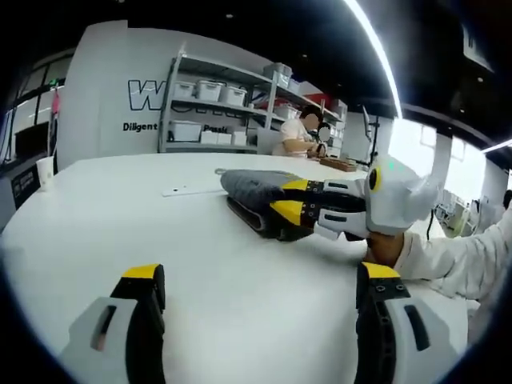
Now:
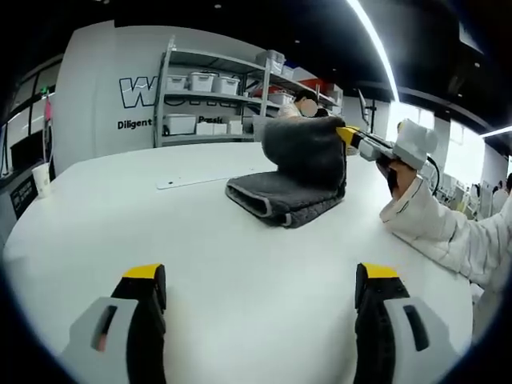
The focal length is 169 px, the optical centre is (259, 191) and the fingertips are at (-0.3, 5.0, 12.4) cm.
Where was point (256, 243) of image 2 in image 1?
[252, 254]
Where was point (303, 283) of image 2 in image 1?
[296, 294]
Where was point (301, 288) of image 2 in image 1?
[294, 299]
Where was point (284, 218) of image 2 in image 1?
[278, 232]
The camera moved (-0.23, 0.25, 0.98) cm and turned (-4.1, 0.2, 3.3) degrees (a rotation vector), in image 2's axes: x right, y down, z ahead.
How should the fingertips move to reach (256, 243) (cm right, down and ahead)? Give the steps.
Same point in image 1: (252, 254)
Lens distortion: small
Without the rotation = (252, 254) rotated by (4.1, -0.2, -3.3) degrees = (255, 241)
Shift in y = 241 - 243 = -2 px, too small to triangulate
Depth by eye ≈ 19.1 cm
Right of the camera = (x - centre x) · depth / focal length = (256 - 259) · 19.1 / 169 = -0.3 cm
Down from the camera = (y - centre y) · depth / focal length = (243 - 191) · 19.1 / 169 = 5.9 cm
Offset = (right, down, depth) - fingertips = (-0.3, 5.9, 19.1) - (-0.3, 5.0, 12.4) = (0.0, 0.9, 6.7) cm
Would closing now pinch that exact spot? no
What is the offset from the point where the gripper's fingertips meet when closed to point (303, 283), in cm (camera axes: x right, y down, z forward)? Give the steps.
Same point in image 1: (296, 294)
Lens distortion: too large to triangulate
Depth by eye ≈ 13.9 cm
Right of the camera ≈ 4.2 cm
Down from the camera ≈ 8.7 cm
Offset = (right, down, depth) - fingertips = (4.2, 8.7, 13.9) - (-0.3, 5.0, 12.4) = (4.5, 3.7, 1.5) cm
Would closing now pinch that exact spot? no
